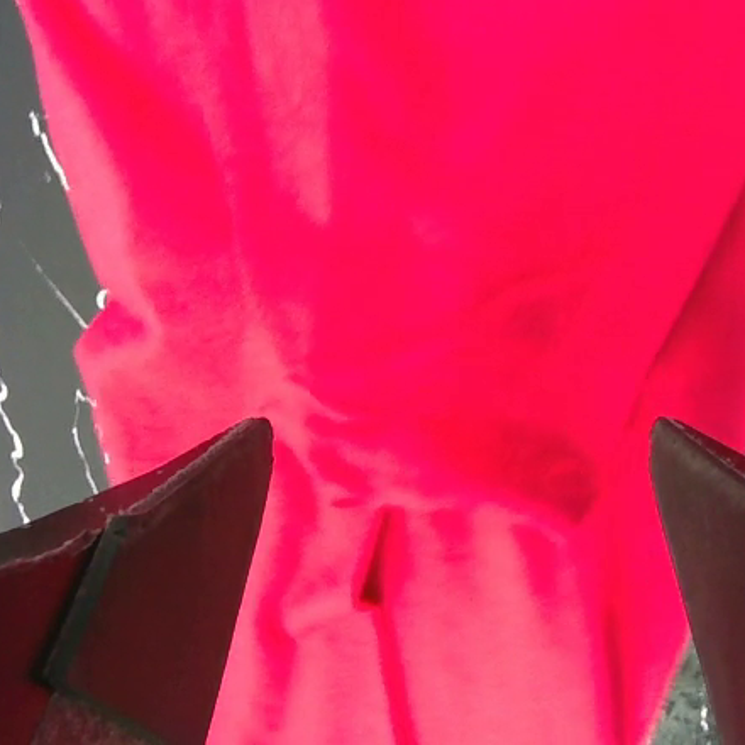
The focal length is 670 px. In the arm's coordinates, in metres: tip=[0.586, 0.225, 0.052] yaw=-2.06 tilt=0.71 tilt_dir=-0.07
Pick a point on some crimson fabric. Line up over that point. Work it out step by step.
Crimson fabric: pixel (464, 204)
Going straight down, the gripper lands at: (493, 397)
Error right in the image ~ -0.006 m
Error up in the image ~ 0.050 m
Image right, in the arm's axes = (cos(yaw), sin(yaw)) = (cos(-2.06), sin(-2.06)) = (-0.470, -0.883)
Image up, in the arm's axes = (-sin(yaw), cos(yaw)) = (0.883, -0.470)
Move = error right * image right + error up * image up = -0.006 * (-0.470, -0.883) + 0.050 * (0.883, -0.470) = (0.047, -0.018) m
Goal = tip + move = (0.586, 0.225) + (0.047, -0.018) = (0.633, 0.207) m
Length of the move = sqrt(0.047**2 + (-0.018)**2) = 0.050 m
Lined up to begin with (within 0.02 m)? 0.050 >= 0.02, so no
